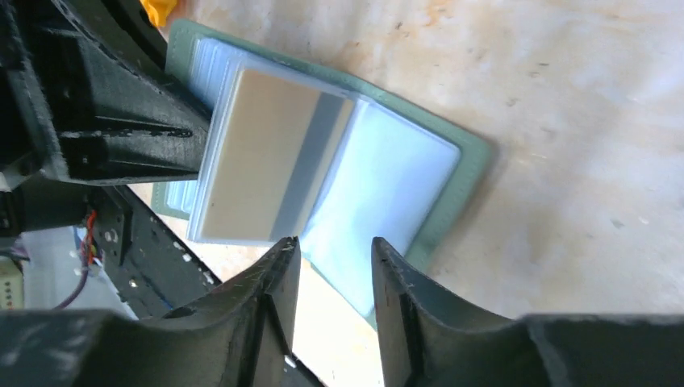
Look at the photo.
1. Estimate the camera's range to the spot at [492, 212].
5.5 in.
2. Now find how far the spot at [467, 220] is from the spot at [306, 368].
5.6 in.
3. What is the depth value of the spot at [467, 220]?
5.7 in.
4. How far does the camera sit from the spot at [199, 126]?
5.9 in.
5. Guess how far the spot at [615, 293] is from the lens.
4.6 in.
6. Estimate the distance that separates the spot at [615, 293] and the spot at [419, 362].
3.9 in.
